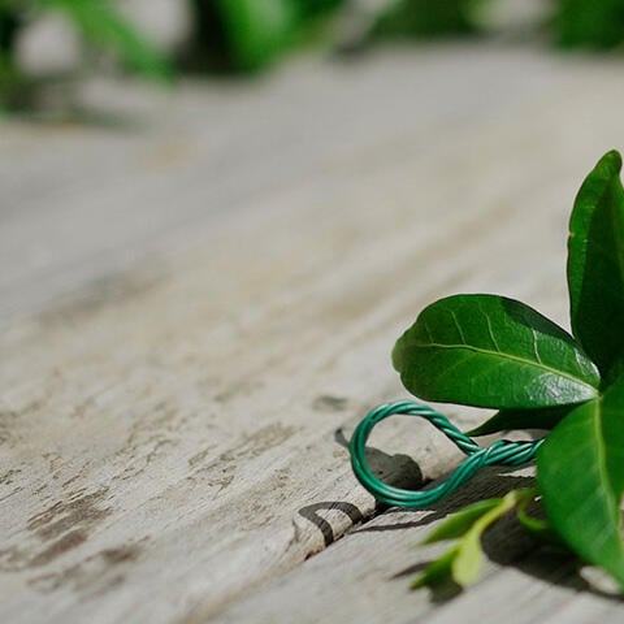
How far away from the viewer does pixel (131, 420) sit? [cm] Roughly 37.1 cm.
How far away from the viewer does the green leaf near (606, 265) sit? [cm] Roughly 30.9 cm.
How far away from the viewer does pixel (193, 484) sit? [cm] Roughly 34.0 cm.
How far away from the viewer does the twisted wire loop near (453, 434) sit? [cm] Roughly 33.1 cm.
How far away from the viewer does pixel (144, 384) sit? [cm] Roughly 39.1 cm.
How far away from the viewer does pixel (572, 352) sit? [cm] Roughly 31.5 cm.
